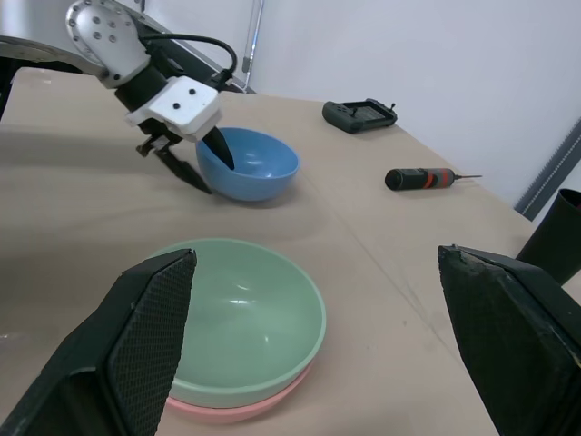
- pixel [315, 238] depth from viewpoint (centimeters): 43.2
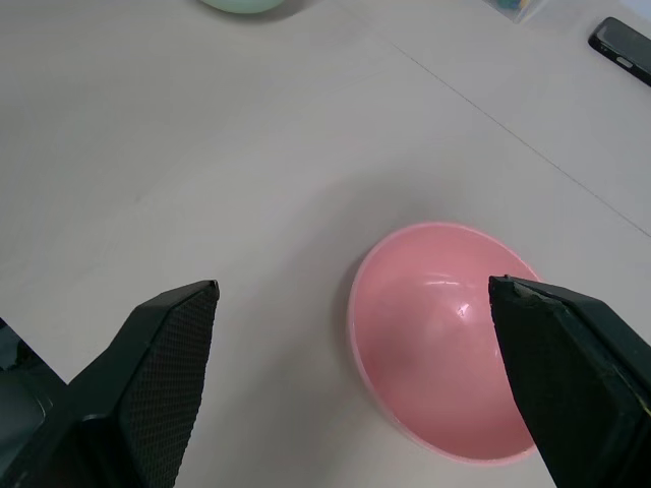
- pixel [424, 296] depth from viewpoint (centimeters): 28.6
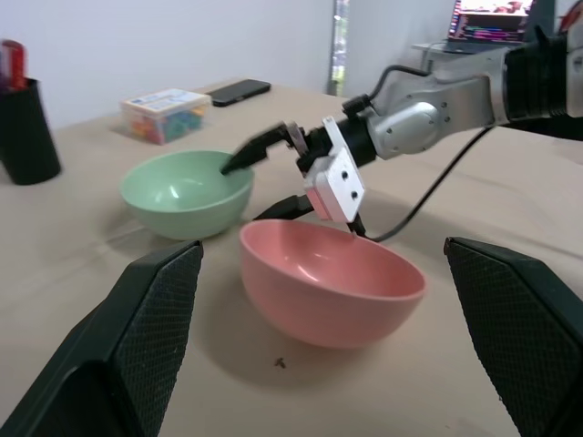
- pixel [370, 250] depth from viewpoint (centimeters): 30.9
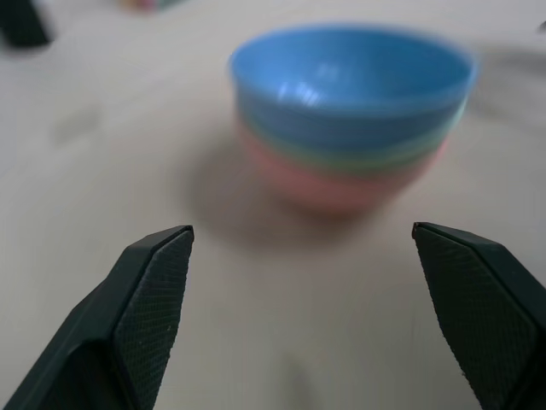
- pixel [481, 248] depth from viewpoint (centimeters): 7.4
